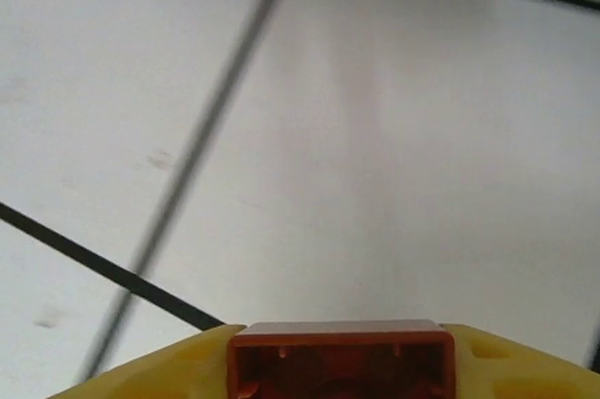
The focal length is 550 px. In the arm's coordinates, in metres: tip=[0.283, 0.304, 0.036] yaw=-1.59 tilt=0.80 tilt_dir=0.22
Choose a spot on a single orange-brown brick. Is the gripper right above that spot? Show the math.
Single orange-brown brick: at (343, 365)
Where the gripper would land: (340, 357)
Gap right in the picture ≈ 0.005 m
Gap up in the picture ≈ 0.000 m
Picture right, in the arm's axes = (cos(yaw), sin(yaw)) = (cos(-1.59), sin(-1.59)) = (-0.019, -1.000)
Picture up, in the arm's axes = (-sin(yaw), cos(yaw)) = (1.000, -0.019)
Move = gap right × picture right + gap up × picture up = 0.005 × (-0.019, -1.000) + 0.000 × (1.000, -0.019) = (0.000, -0.005) m
Goal = tip + move = (0.283, 0.304) + (0.000, -0.005) = (0.283, 0.299) m
Distance to move = √(0.000² + (-0.005)²) = 0.005 m
Lined up (within 0.02 m)? 0.005 < 0.02, so yes
